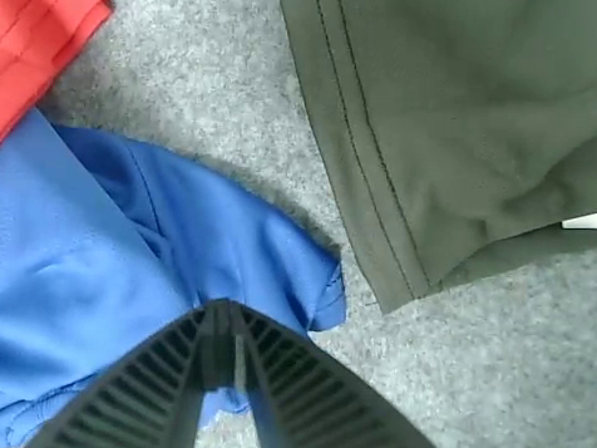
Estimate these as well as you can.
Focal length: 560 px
Measured from the camera, the spot at x=134, y=279 is 16.1 cm away.
Measured from the camera, the spot at x=506, y=112 is 19.7 cm away.
Measured from the camera, the spot at x=400, y=334 is 21.5 cm away.
Measured from the camera, the spot at x=300, y=111 is 20.0 cm away.
Measured from the camera, the spot at x=162, y=119 is 20.2 cm away.
Measured from the camera, the spot at x=131, y=14 is 19.6 cm away.
In camera coordinates, the spot at x=345, y=131 has a depth of 19.4 cm.
